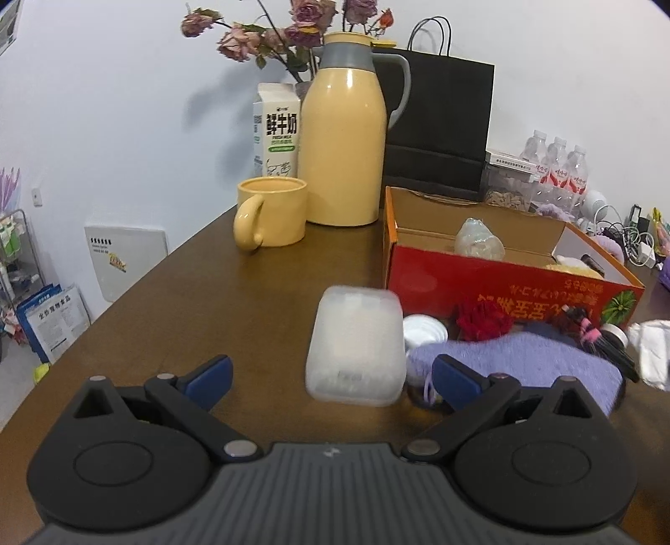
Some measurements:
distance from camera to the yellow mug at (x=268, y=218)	39 centimetres
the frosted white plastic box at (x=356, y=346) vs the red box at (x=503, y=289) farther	The red box
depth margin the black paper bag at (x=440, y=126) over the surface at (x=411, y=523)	48 centimetres
